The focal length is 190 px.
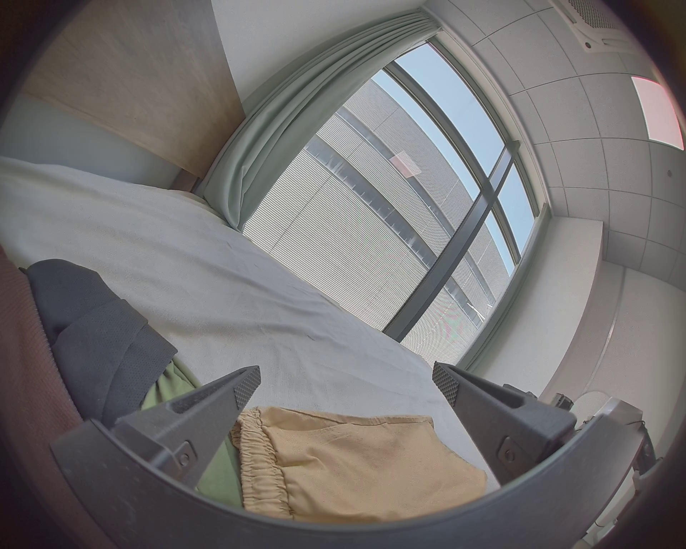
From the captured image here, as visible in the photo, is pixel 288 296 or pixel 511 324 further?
pixel 511 324

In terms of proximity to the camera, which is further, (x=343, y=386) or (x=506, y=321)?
(x=506, y=321)

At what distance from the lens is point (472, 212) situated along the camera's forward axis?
136.6 centimetres

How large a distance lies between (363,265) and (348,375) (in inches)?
35.50

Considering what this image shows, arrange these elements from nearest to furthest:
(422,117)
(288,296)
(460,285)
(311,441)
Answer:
(311,441) < (288,296) < (422,117) < (460,285)

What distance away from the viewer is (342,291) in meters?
1.226

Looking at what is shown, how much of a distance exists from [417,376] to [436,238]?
107.3cm

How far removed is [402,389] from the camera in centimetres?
50.3

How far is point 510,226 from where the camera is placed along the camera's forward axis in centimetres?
154.2

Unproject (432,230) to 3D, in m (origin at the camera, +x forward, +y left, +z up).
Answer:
(1.352, -0.704, 0.351)

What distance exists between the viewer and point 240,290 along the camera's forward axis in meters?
0.360

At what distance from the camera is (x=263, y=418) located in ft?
0.447

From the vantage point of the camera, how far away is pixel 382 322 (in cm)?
142.4

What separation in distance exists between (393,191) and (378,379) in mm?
1144

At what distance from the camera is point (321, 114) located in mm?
752

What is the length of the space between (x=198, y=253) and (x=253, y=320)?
0.204 m

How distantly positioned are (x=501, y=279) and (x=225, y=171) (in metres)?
2.524

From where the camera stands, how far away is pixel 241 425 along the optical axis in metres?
0.106

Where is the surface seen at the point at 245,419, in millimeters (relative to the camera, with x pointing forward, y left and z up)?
(117, 80, -118)

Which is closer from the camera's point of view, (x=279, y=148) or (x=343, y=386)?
(x=343, y=386)

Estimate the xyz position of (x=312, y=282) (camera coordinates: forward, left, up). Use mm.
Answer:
(1138, 191, -45)

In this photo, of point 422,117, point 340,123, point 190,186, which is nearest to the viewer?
point 190,186
